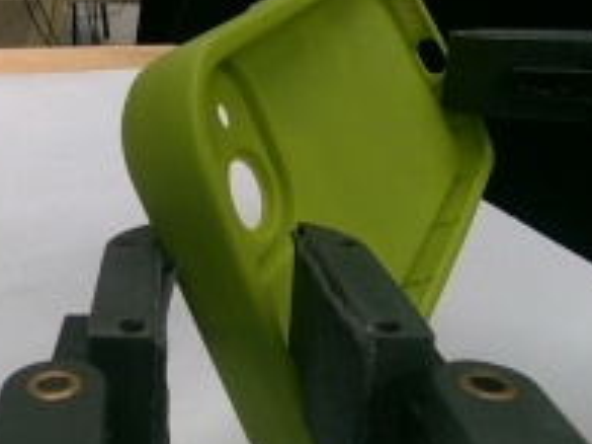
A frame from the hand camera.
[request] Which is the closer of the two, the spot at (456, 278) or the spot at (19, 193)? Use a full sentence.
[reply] Of the spot at (456, 278) and the spot at (19, 193), the shallower in depth is the spot at (19, 193).
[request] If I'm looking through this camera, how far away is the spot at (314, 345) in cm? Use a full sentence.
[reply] The spot at (314, 345) appears at a camera distance of 9.4 centimeters.
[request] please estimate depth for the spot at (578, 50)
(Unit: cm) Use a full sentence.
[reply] From the lens, the spot at (578, 50) is about 21.0 centimeters away.
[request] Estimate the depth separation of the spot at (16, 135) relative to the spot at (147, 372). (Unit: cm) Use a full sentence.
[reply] The range offset of the spot at (16, 135) beyond the spot at (147, 372) is 30.3 centimeters.
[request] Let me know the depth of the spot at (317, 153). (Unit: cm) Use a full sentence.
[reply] The depth of the spot at (317, 153) is 17.8 centimeters.
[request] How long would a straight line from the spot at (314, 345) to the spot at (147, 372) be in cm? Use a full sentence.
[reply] A straight line from the spot at (314, 345) to the spot at (147, 372) would be 2.9 centimeters long.
